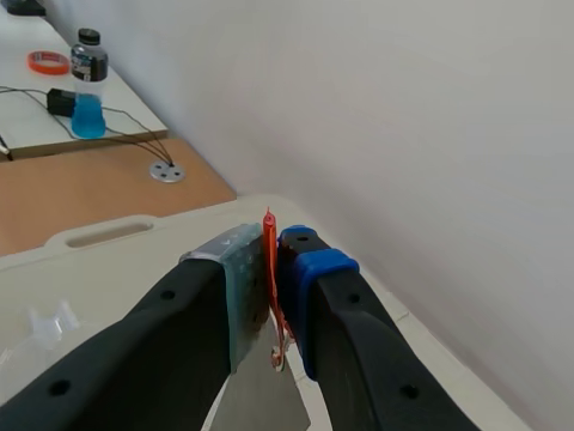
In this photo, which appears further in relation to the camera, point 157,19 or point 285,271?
point 157,19

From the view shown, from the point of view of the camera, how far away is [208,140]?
43.03 inches

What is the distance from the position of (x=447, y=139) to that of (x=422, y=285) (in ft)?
0.778

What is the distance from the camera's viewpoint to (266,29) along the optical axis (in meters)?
0.862

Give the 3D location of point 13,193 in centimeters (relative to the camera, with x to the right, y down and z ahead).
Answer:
(-50.0, -4.0, 89.0)

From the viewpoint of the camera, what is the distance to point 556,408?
0.610 meters

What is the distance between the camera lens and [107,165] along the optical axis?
1.020 meters

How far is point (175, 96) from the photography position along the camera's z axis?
1.152 meters

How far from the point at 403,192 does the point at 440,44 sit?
219 millimetres

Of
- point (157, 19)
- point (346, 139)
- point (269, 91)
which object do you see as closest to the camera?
point (346, 139)

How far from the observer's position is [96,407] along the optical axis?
2.50 inches

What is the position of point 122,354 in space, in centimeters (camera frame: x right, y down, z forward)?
(-2.5, 2.1, 7.2)

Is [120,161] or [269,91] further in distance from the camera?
[120,161]

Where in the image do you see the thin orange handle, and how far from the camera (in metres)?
[270,261], 0.122 metres

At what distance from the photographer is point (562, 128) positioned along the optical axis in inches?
20.80

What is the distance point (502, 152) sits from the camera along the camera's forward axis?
23.18 inches

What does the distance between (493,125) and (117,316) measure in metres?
0.502

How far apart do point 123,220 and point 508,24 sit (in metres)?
0.528
